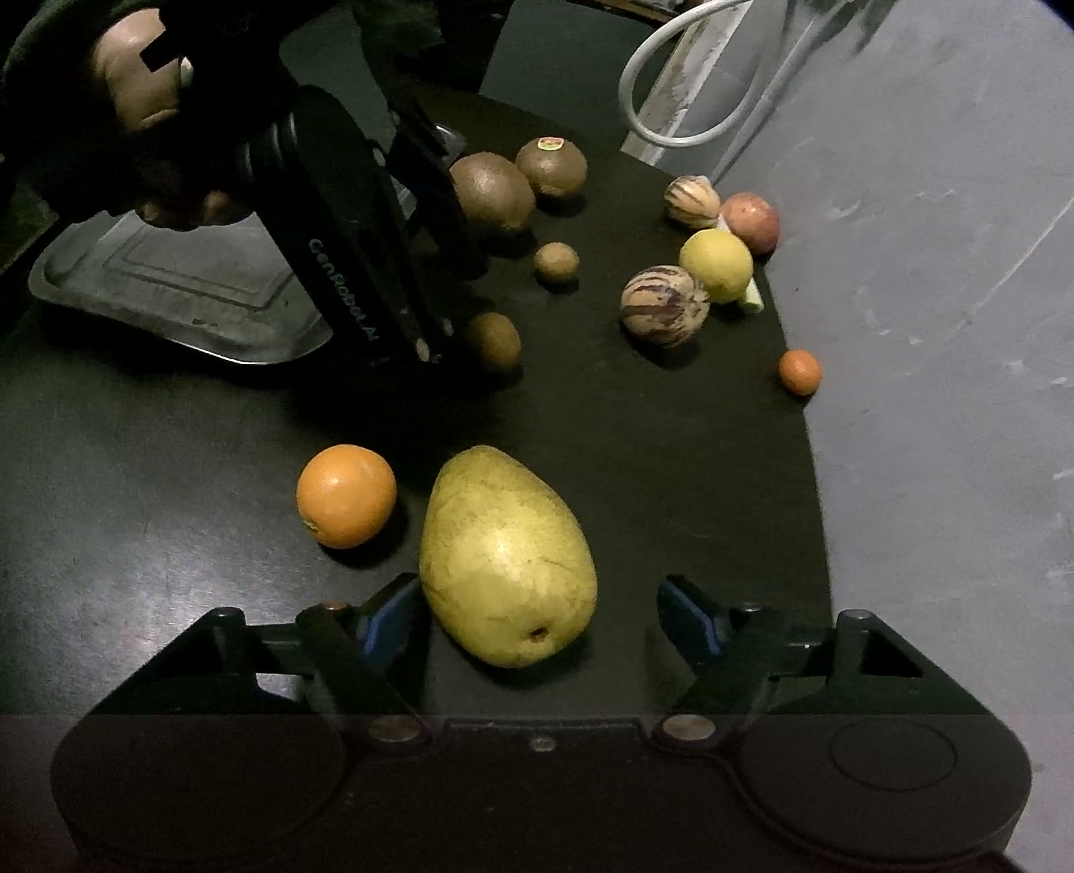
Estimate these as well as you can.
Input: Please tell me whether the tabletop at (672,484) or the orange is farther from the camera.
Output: The tabletop.
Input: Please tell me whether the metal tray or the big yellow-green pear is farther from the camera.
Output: The metal tray.
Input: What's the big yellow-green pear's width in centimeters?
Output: Approximately 5.3 cm.
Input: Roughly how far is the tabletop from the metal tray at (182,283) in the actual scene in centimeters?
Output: Approximately 28.2 cm.
